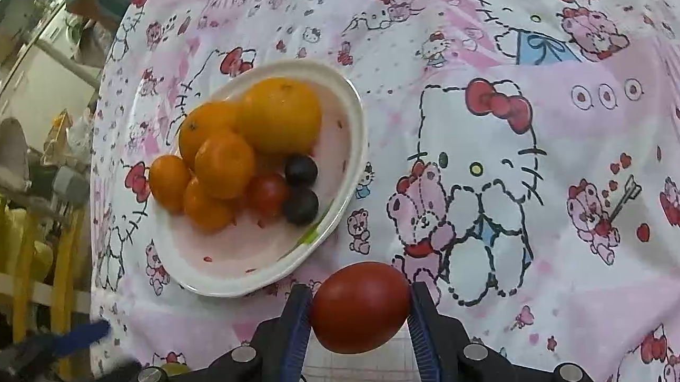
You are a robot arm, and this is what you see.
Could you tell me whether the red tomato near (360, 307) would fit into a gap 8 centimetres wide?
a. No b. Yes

b

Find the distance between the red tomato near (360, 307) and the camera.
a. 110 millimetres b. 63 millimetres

a

